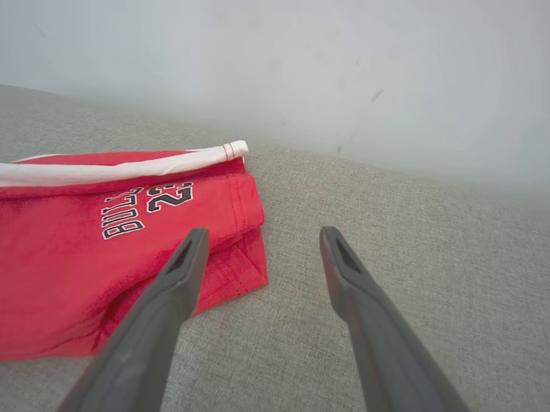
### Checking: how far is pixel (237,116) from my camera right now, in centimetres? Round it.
About 43 cm.

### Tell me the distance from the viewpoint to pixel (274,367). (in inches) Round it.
Estimated at 5 in.

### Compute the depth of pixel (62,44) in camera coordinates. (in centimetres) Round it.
Looks like 46 cm.

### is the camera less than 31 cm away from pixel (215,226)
yep

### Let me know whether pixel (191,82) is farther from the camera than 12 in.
yep

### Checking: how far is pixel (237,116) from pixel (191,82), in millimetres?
83 mm

